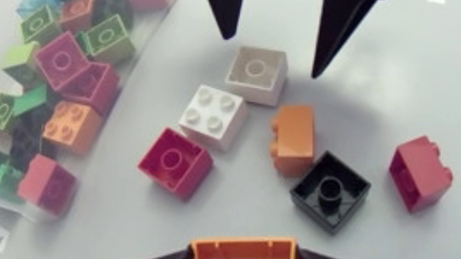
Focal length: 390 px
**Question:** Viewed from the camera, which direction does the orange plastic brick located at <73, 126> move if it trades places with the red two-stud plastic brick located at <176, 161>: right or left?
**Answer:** Right.

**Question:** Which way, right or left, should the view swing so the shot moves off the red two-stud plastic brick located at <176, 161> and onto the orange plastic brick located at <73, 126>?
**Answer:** Left.

